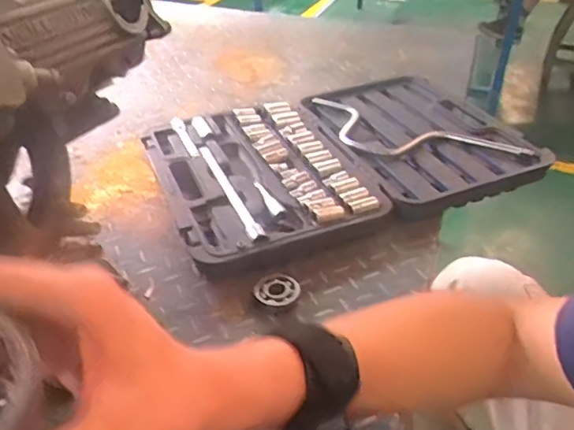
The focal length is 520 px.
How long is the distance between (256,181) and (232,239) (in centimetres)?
13.9

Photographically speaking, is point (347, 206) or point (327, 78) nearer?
point (347, 206)

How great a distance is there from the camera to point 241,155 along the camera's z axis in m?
0.844

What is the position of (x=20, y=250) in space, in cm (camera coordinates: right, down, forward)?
(-26.2, 3.5, 50.7)

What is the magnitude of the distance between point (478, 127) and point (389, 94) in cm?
20.1

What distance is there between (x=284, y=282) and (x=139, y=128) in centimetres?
53.2

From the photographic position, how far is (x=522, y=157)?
2.610 ft

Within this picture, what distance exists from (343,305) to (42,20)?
1.357ft

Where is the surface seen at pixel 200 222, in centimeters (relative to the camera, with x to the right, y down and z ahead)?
(-11.5, 1.0, 68.8)

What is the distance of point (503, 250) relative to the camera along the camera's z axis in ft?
6.135

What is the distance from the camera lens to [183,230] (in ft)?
2.220

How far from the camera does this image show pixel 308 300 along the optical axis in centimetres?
60.3

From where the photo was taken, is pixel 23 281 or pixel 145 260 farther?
pixel 145 260

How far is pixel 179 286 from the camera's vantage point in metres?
0.636

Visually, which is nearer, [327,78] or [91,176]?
[91,176]

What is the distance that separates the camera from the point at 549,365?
13.86 inches

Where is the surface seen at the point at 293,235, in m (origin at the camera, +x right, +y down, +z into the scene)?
(0.008, 0.025, 0.646)

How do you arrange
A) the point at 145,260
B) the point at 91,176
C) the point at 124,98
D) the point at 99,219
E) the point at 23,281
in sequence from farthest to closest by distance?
the point at 124,98 > the point at 91,176 > the point at 99,219 > the point at 145,260 > the point at 23,281

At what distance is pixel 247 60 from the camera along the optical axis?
1.301 metres

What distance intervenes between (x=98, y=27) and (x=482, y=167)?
1.908 feet

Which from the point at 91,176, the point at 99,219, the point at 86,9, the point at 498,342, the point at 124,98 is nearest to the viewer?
the point at 498,342

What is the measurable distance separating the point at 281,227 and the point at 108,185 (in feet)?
1.028

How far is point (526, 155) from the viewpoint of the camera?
2.619ft
